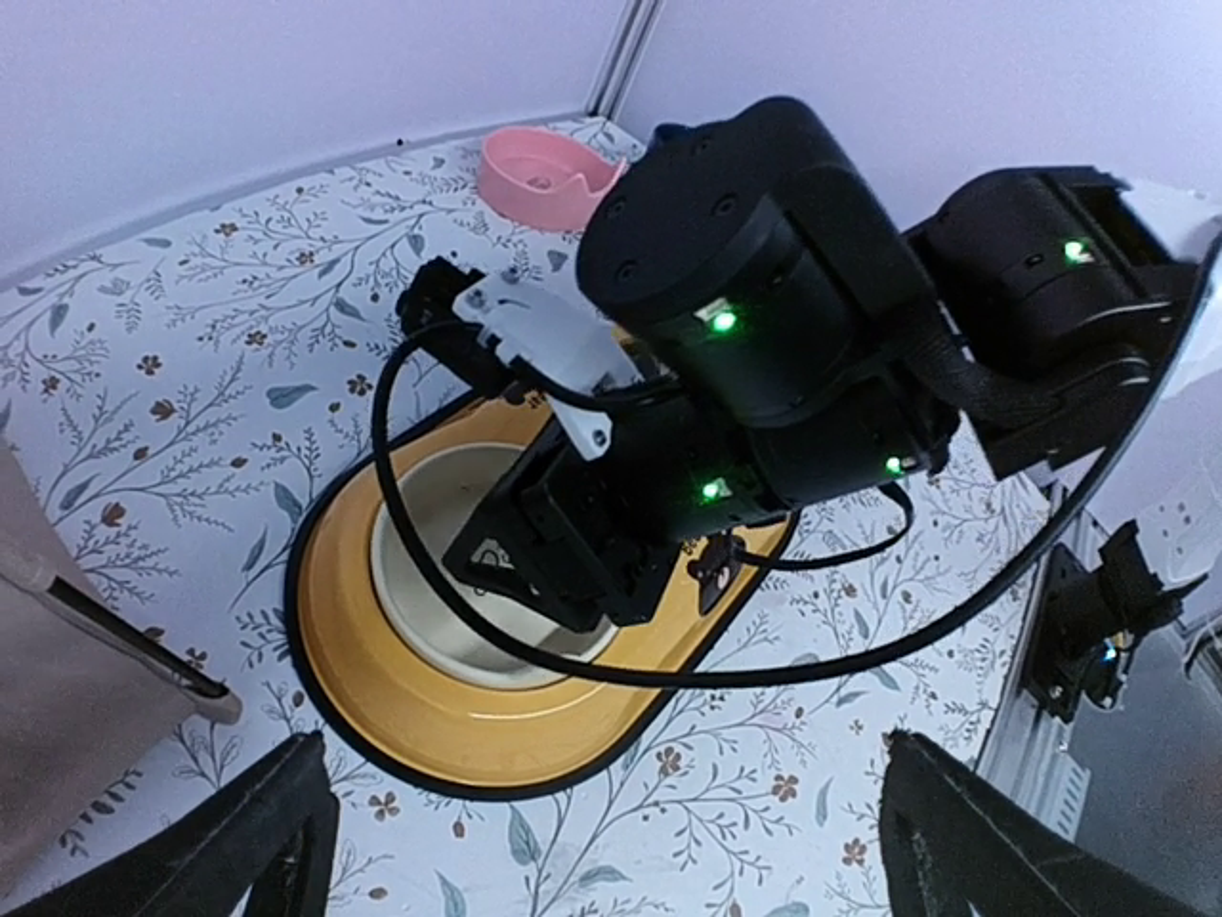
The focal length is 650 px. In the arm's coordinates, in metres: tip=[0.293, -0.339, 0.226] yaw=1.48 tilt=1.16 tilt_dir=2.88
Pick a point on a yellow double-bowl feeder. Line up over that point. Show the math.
Yellow double-bowl feeder: at (363, 661)
Where the gripper would land: (440, 847)
Offset right in the picture ≈ -0.046 m
Offset up in the picture ≈ 0.074 m
Picture right, in the arm's axes = (cos(yaw), sin(yaw)) = (cos(1.48), sin(1.48)) = (0.091, 0.996)
Picture up, in the arm's axes = (-sin(yaw), cos(yaw)) = (-0.996, 0.091)
Move = offset right × picture right + offset up × picture up = -0.046 × (0.091, 0.996) + 0.074 × (-0.996, 0.091) = (-0.078, -0.039) m
New position = tip + move = (0.293, -0.339) + (-0.078, -0.039) = (0.215, -0.378) m
Distance to move = √((-0.078)² + (-0.039)²) = 0.087 m
Lined up before moving (within 0.02 m)? 0.087 ≥ 0.02, so no
